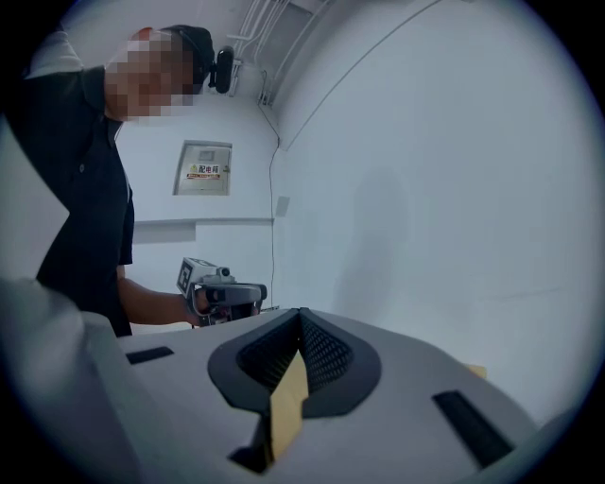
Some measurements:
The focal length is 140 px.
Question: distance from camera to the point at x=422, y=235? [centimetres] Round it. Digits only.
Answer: 38

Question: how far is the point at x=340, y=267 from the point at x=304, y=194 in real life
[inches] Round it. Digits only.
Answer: 22

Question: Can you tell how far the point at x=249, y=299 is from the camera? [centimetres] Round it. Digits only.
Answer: 21

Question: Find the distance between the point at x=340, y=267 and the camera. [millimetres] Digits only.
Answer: 708

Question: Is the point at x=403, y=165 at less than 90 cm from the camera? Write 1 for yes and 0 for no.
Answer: 1

